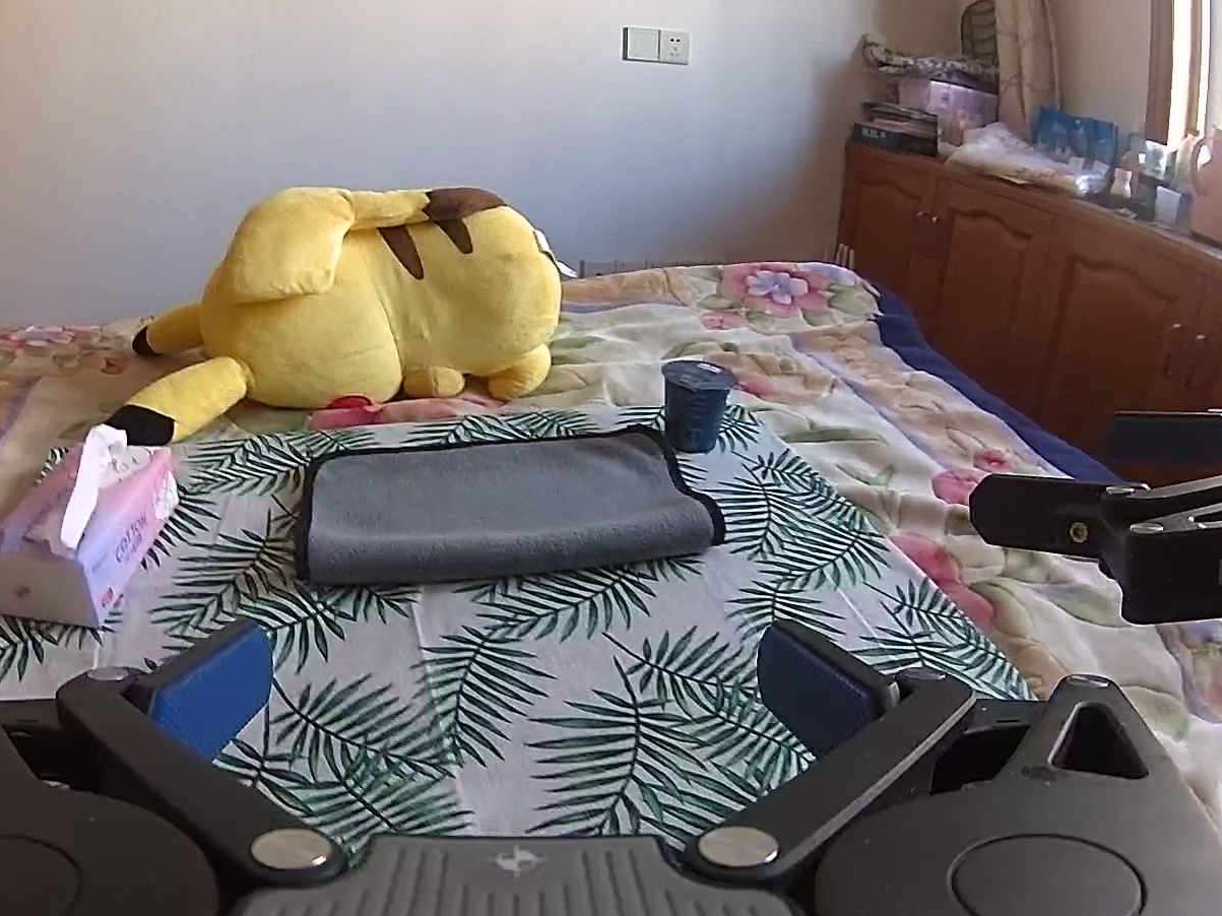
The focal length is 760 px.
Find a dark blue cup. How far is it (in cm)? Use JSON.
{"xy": [697, 403], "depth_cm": 63.6}
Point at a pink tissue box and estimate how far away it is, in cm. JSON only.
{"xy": [94, 535], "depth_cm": 41.7}
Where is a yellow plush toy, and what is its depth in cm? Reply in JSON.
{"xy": [391, 308], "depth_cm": 75.2}
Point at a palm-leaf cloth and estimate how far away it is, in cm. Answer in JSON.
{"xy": [513, 693], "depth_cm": 39.7}
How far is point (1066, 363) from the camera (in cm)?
119.5
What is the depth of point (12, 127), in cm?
135.1
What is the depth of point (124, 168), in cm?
147.7
